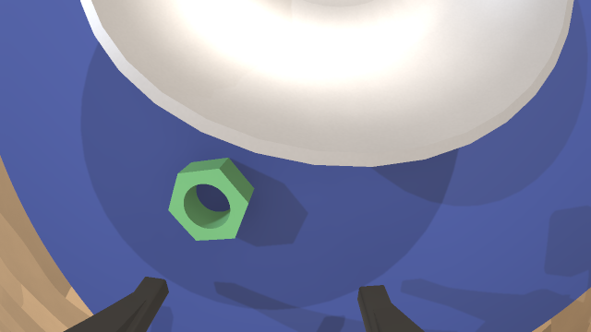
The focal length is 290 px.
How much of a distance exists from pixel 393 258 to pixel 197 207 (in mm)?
84

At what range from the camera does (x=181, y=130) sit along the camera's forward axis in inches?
3.90

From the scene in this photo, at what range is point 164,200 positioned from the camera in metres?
0.107

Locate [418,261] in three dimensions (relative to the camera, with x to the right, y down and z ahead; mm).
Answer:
(55, 43, 115)

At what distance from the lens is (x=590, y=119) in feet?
0.308

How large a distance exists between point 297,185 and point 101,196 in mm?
88

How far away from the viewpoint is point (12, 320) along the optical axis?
152 mm

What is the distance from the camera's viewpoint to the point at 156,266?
118 mm

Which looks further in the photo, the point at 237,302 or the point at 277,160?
the point at 237,302

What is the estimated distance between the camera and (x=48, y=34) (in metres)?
0.086

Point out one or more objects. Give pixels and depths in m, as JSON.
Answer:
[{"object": "nut", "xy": [201, 215], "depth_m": 0.102}]

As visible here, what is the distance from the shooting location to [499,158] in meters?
0.101

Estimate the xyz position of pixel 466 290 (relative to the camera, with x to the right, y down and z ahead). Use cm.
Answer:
(8.9, 6.5, 12.2)

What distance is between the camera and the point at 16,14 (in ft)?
0.264

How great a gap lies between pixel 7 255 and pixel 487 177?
0.971ft

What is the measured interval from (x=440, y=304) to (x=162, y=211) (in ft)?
0.461

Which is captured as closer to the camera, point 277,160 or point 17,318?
point 277,160

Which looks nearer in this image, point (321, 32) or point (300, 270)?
point (321, 32)
